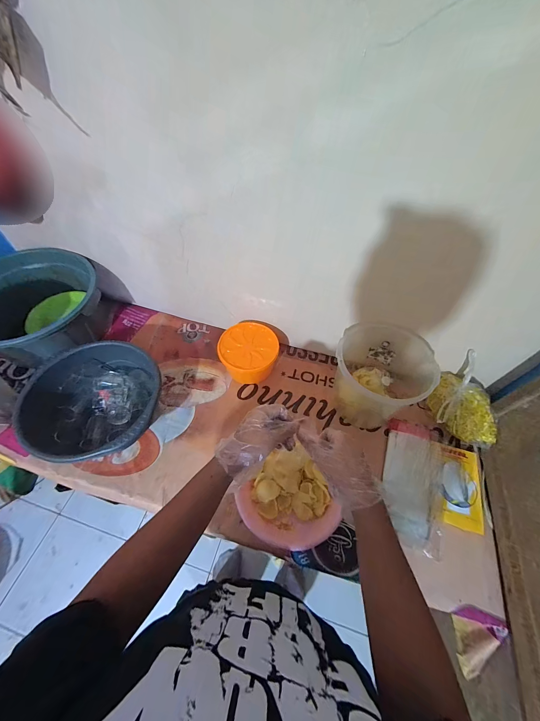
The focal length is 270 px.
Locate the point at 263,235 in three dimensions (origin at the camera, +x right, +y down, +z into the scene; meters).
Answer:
(-0.016, -0.319, 0.689)

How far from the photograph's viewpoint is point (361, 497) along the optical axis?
39.0 centimetres

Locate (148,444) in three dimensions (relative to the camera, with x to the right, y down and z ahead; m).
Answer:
(-0.354, 0.244, 0.788)

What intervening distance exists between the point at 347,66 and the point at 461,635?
120.4 cm

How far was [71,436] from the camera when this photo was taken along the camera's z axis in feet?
2.425

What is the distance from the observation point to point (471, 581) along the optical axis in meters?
0.641

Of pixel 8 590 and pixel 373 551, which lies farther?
pixel 8 590

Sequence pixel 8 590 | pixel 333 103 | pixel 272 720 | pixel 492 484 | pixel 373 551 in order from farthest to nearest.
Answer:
pixel 8 590
pixel 492 484
pixel 333 103
pixel 373 551
pixel 272 720

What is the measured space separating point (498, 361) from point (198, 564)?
55.42 inches

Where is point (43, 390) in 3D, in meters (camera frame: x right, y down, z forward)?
(-0.633, 0.085, 0.756)

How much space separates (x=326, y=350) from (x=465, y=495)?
1.862 feet

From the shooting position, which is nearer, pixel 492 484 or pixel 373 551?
pixel 373 551

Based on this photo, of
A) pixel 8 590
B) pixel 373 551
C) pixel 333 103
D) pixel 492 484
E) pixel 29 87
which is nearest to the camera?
pixel 373 551

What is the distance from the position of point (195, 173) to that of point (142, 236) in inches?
12.76

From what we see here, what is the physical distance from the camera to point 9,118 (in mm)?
750

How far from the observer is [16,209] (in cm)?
90.3

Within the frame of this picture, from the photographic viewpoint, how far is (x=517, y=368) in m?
0.783

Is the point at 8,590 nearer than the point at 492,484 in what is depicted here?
No

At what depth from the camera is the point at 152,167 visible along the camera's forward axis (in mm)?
638

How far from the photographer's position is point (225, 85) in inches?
19.36

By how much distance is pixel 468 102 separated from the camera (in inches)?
17.25

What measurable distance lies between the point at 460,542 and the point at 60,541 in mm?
1664

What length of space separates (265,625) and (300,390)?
0.635 m
